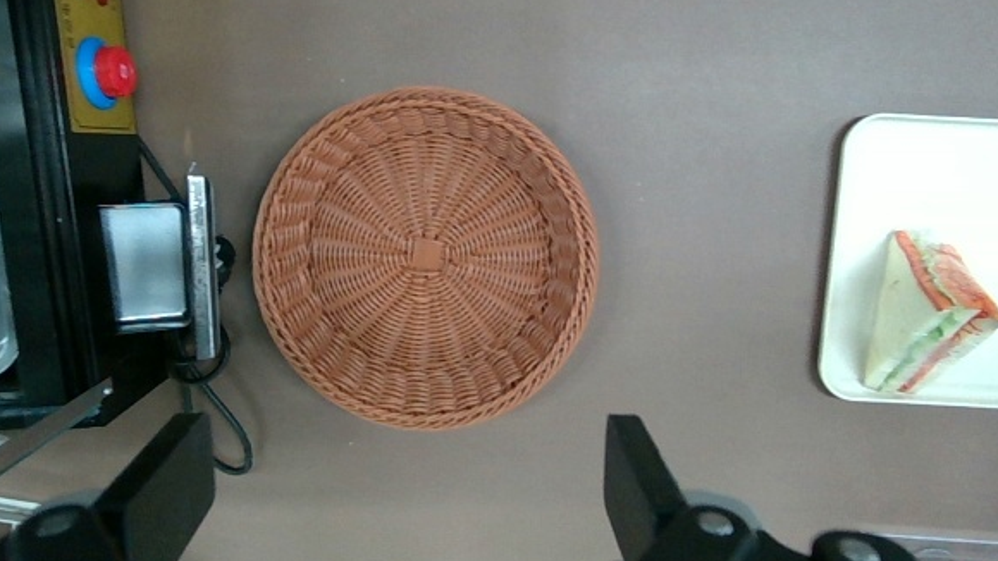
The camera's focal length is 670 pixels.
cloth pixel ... not in the image
Euclidean distance to the basket at column 425, row 252 from fingertips (inches) ... 17.2
